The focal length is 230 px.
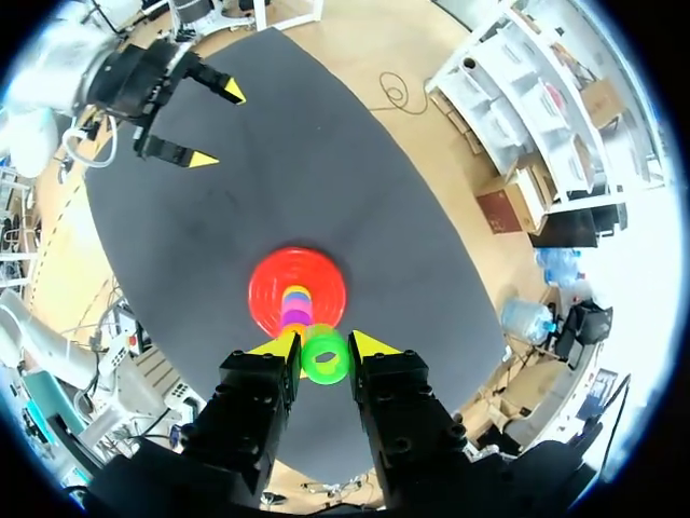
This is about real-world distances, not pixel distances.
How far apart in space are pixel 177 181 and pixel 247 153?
15.7 centimetres

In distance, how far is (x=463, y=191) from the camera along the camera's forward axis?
128.5 centimetres

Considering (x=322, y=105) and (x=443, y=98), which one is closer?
(x=322, y=105)

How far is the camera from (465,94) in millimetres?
1089

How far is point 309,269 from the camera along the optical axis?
38.3 cm

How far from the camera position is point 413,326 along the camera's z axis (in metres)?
0.433

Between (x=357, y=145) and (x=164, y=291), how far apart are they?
48.7 centimetres

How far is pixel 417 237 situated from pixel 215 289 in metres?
0.403

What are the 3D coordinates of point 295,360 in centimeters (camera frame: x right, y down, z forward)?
(-1.7, 5.2, 10.0)

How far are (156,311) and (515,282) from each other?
6.853 feet

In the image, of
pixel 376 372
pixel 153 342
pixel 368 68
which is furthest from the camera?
pixel 368 68

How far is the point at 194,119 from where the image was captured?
363mm

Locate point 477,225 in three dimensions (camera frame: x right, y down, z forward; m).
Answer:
(0.971, -0.182, 1.304)

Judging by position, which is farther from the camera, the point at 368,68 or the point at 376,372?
the point at 368,68

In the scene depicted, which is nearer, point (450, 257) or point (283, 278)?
point (283, 278)

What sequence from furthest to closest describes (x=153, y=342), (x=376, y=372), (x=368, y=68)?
1. (x=368, y=68)
2. (x=153, y=342)
3. (x=376, y=372)

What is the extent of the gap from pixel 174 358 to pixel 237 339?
17.7cm

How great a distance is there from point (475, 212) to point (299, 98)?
4.521 feet

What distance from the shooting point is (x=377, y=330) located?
0.424 meters

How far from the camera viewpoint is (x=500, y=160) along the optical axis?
3.842ft

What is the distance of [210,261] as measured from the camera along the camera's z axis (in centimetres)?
38.0

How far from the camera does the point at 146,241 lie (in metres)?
0.357

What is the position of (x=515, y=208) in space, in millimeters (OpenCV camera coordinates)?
(1091, -257, 1014)
